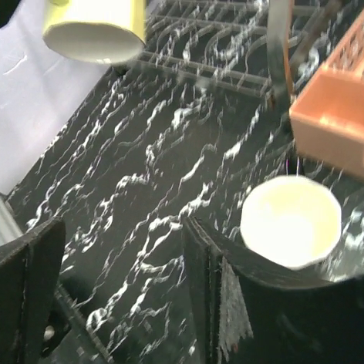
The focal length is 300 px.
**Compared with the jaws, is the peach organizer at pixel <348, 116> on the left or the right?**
right

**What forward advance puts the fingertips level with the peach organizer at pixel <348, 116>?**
roughly 21.6 centimetres

